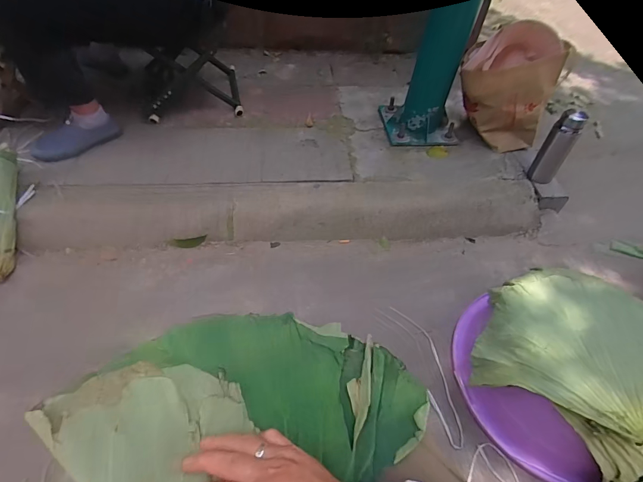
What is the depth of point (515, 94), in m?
1.17
